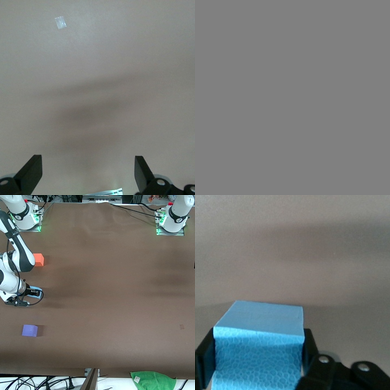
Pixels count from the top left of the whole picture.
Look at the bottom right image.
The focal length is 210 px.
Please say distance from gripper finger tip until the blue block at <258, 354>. 0.027 meters
